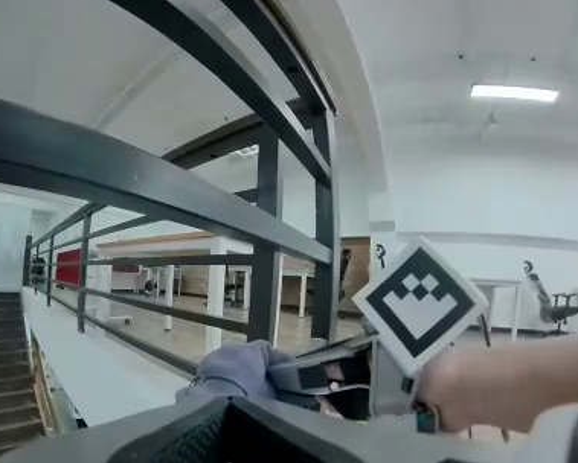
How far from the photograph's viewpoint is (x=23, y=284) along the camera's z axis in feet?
9.48

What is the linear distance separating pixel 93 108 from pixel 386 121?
533.3 cm

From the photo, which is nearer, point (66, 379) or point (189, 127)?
point (66, 379)

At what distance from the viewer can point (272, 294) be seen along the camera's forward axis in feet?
1.77

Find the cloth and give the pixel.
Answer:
(234, 366)

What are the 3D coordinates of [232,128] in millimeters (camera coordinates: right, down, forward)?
(-160, -323, 692)

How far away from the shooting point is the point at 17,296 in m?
2.59

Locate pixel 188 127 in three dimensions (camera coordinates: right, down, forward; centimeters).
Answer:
(-188.9, -218.0, 427.0)

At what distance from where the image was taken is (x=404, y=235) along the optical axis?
13.035 ft

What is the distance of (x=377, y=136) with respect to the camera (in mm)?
2639

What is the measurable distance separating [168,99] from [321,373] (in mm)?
4591

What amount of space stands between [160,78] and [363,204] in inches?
157.81

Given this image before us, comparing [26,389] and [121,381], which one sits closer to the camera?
[121,381]

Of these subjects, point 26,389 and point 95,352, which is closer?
point 95,352

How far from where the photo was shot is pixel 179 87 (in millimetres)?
3284

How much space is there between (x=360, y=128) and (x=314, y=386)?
2817 millimetres

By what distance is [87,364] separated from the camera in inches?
32.29

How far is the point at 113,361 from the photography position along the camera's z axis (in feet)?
2.61
